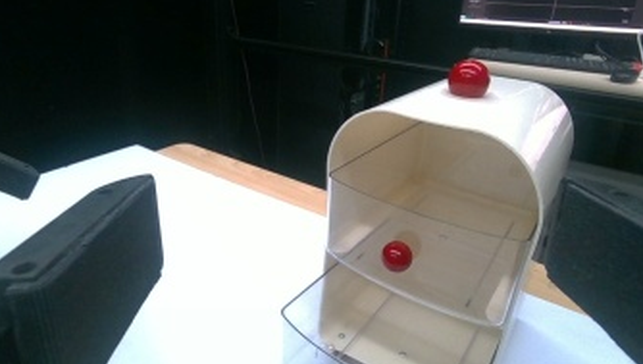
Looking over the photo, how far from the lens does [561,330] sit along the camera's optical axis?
1.277 ft

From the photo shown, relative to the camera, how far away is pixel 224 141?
175.7cm

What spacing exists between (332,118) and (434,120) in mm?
1605

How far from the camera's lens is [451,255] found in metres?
0.236

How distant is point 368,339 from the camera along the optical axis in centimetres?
33.4

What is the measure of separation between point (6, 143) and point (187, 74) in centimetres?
67.5

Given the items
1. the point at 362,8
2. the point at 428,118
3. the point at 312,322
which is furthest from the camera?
the point at 362,8

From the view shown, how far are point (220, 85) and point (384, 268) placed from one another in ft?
4.992

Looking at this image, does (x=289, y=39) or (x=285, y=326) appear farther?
(x=289, y=39)

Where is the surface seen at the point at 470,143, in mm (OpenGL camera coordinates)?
(131, 34, -371)

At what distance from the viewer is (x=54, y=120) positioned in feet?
4.037

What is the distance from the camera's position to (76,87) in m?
1.253

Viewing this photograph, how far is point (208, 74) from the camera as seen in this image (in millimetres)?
1645

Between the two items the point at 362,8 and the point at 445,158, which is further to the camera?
the point at 362,8

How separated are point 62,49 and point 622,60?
1.719 metres

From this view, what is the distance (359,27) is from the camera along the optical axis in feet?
6.839

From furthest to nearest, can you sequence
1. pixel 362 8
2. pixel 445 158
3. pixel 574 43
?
1. pixel 362 8
2. pixel 574 43
3. pixel 445 158

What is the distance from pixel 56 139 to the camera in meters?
1.252

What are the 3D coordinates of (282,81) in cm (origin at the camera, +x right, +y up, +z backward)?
(-17.7, 44.7, -184.2)

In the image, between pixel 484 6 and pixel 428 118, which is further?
pixel 484 6

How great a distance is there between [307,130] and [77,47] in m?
0.959

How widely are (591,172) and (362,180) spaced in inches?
60.91

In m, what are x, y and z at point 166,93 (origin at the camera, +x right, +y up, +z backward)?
(-0.590, 0.337, -1.554)
